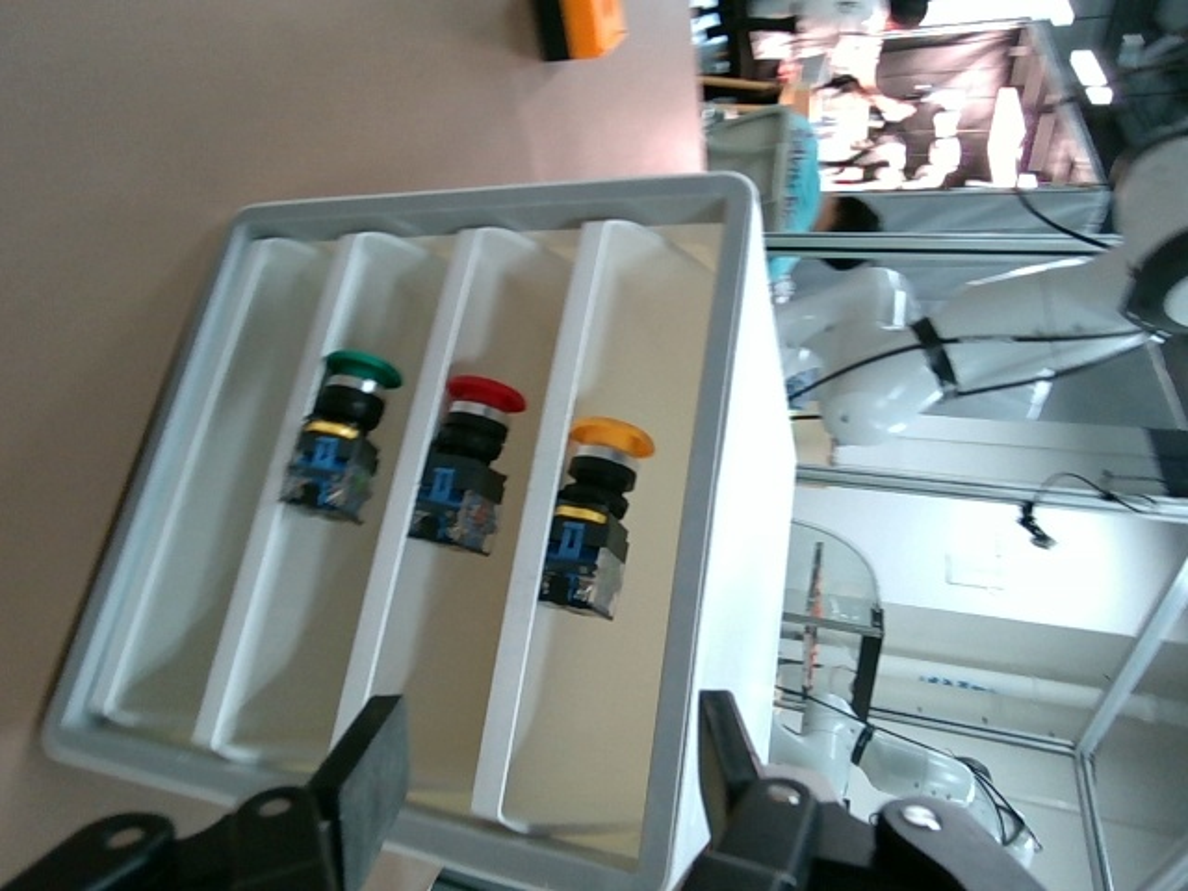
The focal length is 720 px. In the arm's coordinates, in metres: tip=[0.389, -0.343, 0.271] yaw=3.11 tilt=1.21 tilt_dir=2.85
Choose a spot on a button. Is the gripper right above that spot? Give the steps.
Button: at (594, 511)
Where the gripper would land: left of the image
Error right in the image ≈ 0.120 m
Error up in the image ≈ -0.001 m
Image right, in the arm's axes = (cos(yaw), sin(yaw)) = (cos(3.11), sin(3.11)) = (-1.000, 0.032)
Image up, in the arm's axes = (-sin(yaw), cos(yaw)) = (-0.032, -1.000)
Move = error right × image right + error up × image up = 0.120 × (-1.000, 0.032) + (-0.001) × (-0.032, -1.000) = (-0.120, 0.005) m
New position = tip + move = (0.389, -0.343) + (-0.120, 0.005) = (0.269, -0.338) m
Distance to move = √((-0.120)² + 0.005²) = 0.120 m
Lined up (within 0.02 m)? 0.120 ≥ 0.02, so no
